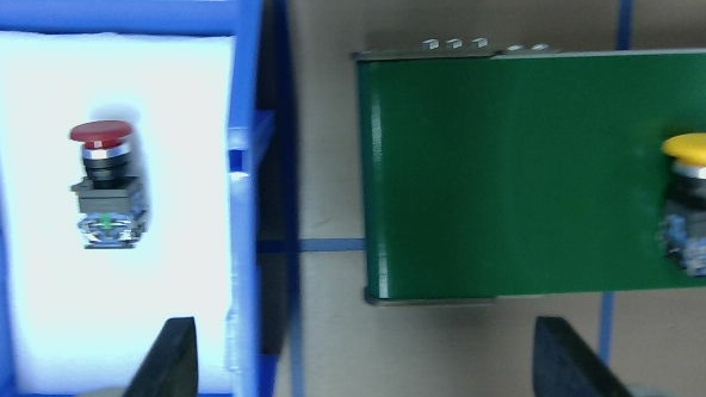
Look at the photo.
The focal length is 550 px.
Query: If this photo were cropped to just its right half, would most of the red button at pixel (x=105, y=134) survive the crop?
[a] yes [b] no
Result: [b]
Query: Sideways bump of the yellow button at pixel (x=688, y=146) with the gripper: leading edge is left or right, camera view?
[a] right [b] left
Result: [a]
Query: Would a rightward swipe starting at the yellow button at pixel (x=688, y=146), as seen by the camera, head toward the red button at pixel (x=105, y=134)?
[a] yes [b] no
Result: [b]
